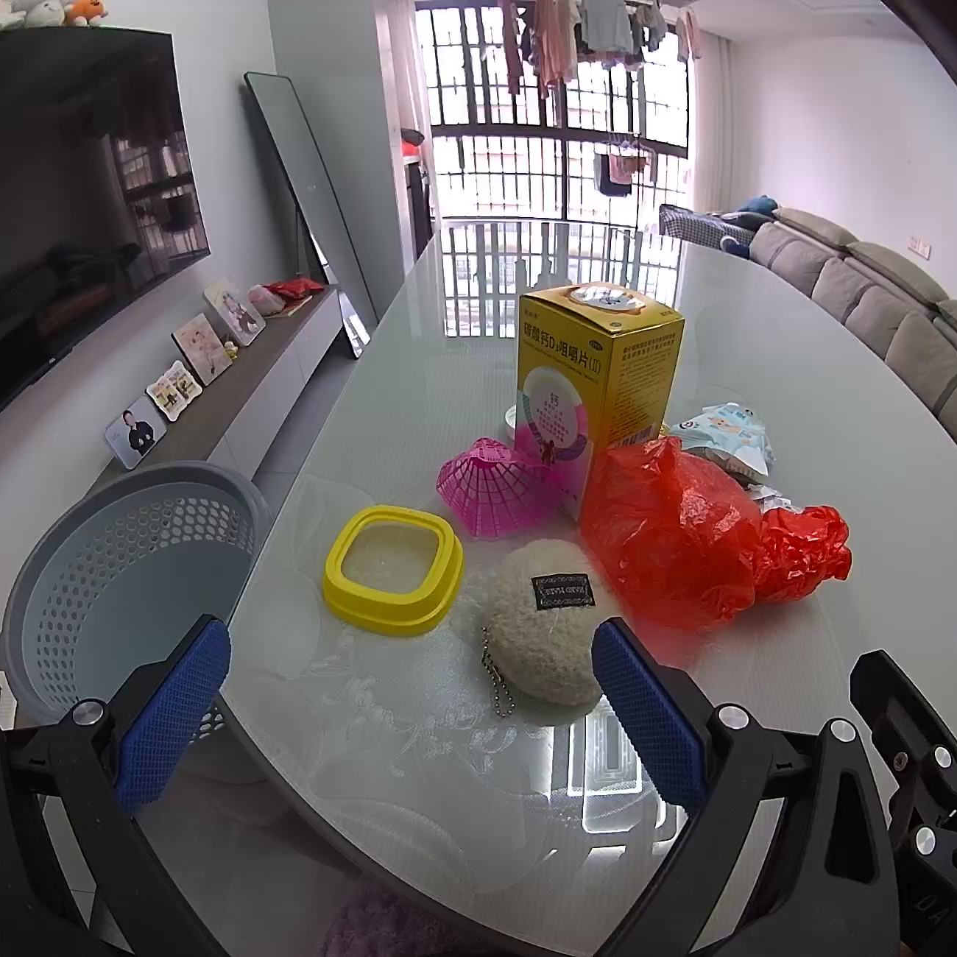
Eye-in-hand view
**Question:** how far away is the yellow box @ (x=597, y=350) from the camera in this shot
Use inches.
**Answer:** 7.2in

**Question:** Would you mind estimating how wide the yellow-rimmed lid @ (x=384, y=612) is (inches)?
**Answer:** 2.7in

**Question:** What's the spatial distance between the yellow box @ (x=597, y=350) and the red plastic bag @ (x=671, y=529) (inches)?
**Answer:** 3.4in

